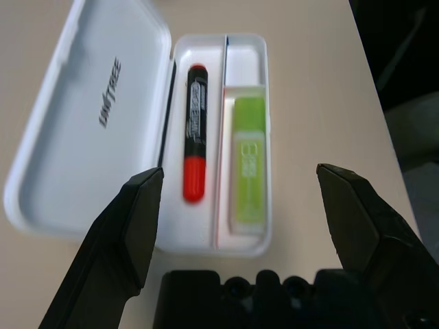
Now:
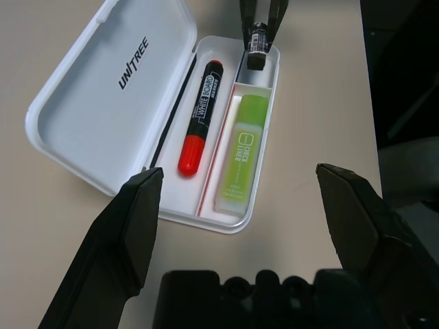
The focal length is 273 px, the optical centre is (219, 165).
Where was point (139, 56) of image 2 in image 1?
[114, 82]
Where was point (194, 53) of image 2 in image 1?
[172, 61]
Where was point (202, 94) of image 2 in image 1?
[192, 108]
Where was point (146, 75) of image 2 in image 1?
[126, 102]
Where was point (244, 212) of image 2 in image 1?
[263, 232]
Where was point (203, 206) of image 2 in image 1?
[219, 232]
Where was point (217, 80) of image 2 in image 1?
[204, 86]
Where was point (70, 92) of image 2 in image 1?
[47, 152]
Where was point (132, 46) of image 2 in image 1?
[104, 73]
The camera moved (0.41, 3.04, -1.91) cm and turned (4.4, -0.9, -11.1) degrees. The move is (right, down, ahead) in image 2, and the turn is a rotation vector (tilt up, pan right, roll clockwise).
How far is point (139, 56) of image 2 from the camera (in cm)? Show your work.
Match in image 1: (114, 82)
Lens distortion: small
Without the rotation = (114, 82) rotated by (-4.4, 0.9, 11.1) degrees = (137, 87)
Shift in y = 87 − 56 = 31 px
Pixels from centre = 87 − 165 = -78 px
Depth = (focal length × move down − pixels from centre × move ahead) ÷ shift = (273 × 3.04 − (-78) × (-1.91)) ÷ 31 = (829.92 − 148.98) ÷ 31 = 680.94 ÷ 31 = 22.0 cm
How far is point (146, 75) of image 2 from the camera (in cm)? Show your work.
Match in image 1: (126, 102)
Lens distortion: small
Without the rotation = (126, 102) rotated by (-4.4, 0.9, 11.1) degrees = (144, 108)
Shift in y = 108 − 75 = 33 px
Pixels from centre = 108 − 165 = -57 px
Depth = (focal length × move down − pixels from centre × move ahead) ÷ shift = (273 × 3.04 − (-57) × (-1.91)) ÷ 33 = (829.92 − 108.87) ÷ 33 = 721.05 ÷ 33 = 21.8 cm
